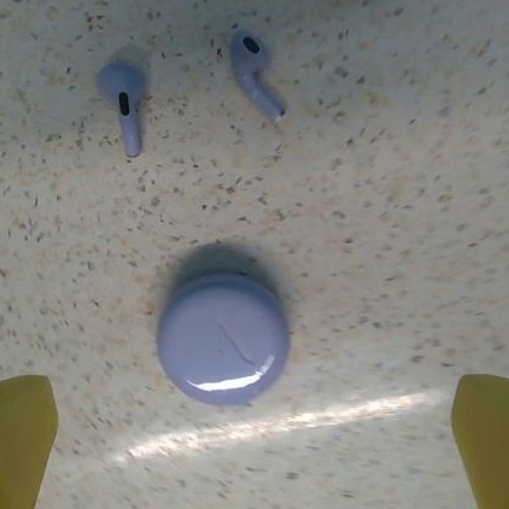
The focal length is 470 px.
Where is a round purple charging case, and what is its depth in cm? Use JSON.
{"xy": [223, 337], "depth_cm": 16.6}
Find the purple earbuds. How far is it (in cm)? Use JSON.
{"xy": [123, 99], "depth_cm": 16.2}
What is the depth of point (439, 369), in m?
0.18
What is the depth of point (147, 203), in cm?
18.1
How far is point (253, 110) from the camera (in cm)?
17.4
